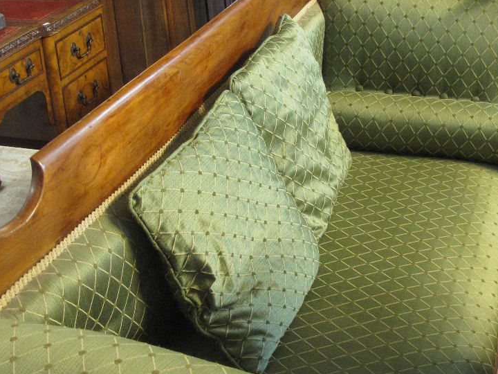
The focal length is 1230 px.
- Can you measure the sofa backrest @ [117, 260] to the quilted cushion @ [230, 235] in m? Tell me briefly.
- Somewhere around 0.22 m.
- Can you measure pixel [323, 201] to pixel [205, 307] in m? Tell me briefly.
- Somewhere around 0.61 m.
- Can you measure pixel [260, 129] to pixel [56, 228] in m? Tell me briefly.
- Somewhere around 0.59 m.
